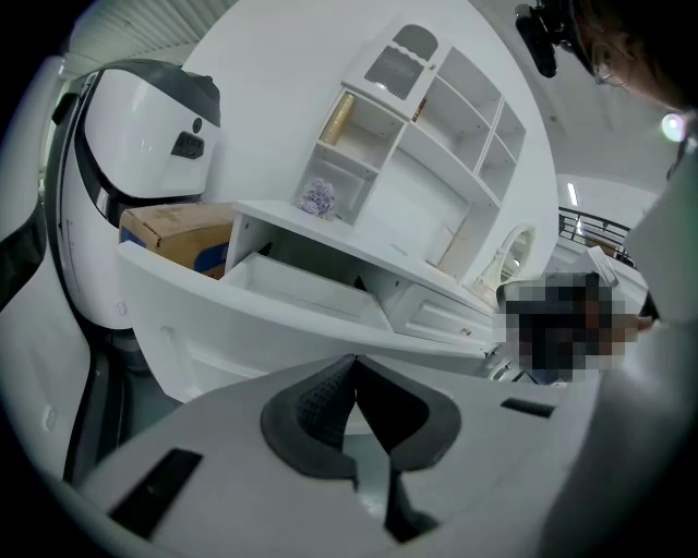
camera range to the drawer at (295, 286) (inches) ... 16.1
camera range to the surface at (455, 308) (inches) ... 16.8
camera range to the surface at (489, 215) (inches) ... 30.0
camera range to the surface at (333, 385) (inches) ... 3.0
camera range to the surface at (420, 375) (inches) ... 3.0
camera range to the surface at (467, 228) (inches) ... 34.0
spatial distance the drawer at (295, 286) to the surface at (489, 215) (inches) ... 42.6
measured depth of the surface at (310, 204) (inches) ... 20.3
